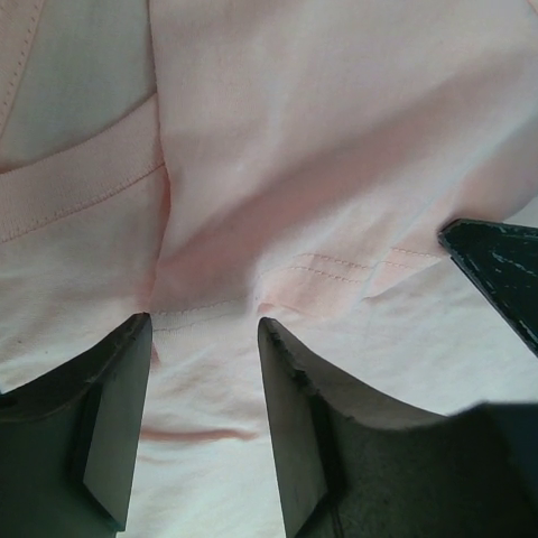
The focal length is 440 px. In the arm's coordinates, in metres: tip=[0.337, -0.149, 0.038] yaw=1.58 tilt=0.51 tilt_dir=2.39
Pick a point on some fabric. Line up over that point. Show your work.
Fabric: pixel (224, 167)
Where the gripper would land: (195, 314)
Offset right in the picture ≈ 0.013 m
Offset up in the picture ≈ 0.050 m
Picture right, in the arm's axes = (cos(yaw), sin(yaw)) = (cos(1.58), sin(1.58)) = (-0.009, 1.000)
Picture up, in the arm's axes = (-sin(yaw), cos(yaw)) = (-1.000, -0.009)
Move = offset right * picture right + offset up * picture up = 0.013 * (-0.009, 1.000) + 0.050 * (-1.000, -0.009) = (-0.050, 0.013) m
Target = tip + move = (0.337, -0.149) + (-0.050, 0.013) = (0.287, -0.136) m
Distance to move = sqrt((-0.050)^2 + 0.013^2) = 0.052 m
Lined up before the move (within 0.02 m)? 0.052 >= 0.02, so no
